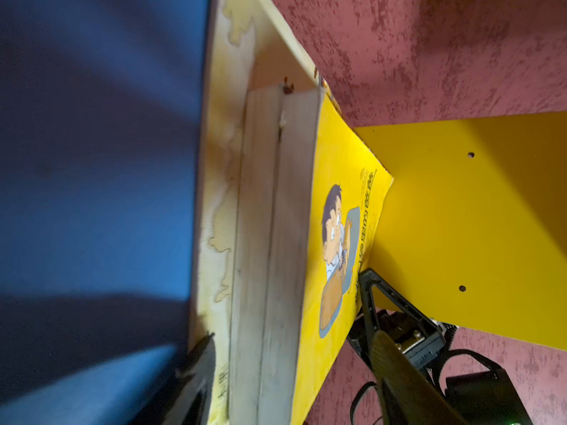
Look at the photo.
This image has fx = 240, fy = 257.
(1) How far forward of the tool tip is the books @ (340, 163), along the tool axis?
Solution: approximately 54 mm
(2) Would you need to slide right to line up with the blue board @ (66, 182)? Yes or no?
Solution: no
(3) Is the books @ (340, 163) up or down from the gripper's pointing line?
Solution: up
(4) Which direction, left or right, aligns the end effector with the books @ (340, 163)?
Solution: right
